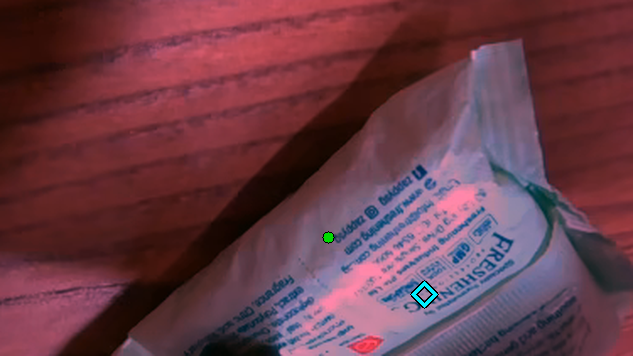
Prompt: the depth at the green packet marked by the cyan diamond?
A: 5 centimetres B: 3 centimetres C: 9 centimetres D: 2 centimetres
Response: C

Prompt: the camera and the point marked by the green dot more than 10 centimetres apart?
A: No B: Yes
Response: A

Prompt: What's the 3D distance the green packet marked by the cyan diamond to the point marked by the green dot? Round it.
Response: 2 centimetres

